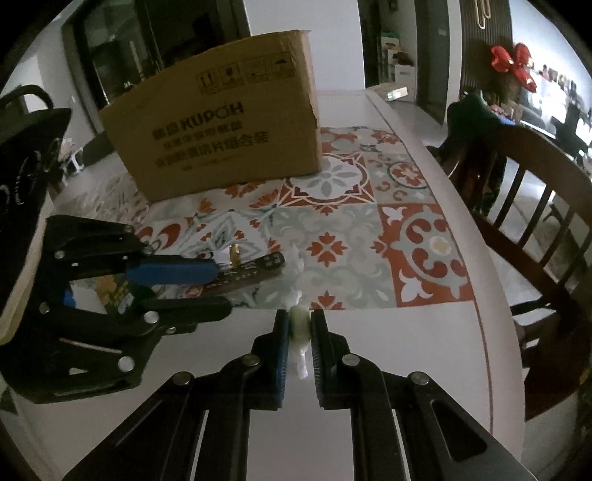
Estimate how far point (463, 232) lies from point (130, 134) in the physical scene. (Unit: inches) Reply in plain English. The actual distance between point (130, 134) and point (463, 232) is close to 13.4 in.
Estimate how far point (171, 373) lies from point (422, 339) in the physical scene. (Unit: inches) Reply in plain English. The actual distance between point (422, 339) and point (171, 373) is close to 6.5 in.
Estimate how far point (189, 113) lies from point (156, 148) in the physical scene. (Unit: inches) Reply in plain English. The actual distance between point (156, 148) and point (189, 113) is close to 2.4 in.
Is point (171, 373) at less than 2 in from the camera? Nope
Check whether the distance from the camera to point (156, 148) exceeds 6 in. Yep
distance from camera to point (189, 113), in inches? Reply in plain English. From the lens, point (189, 113) is about 6.4 in away.
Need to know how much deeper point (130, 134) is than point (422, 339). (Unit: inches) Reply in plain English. The difference in camera distance, point (130, 134) minus point (422, 339), is 2.0 in.
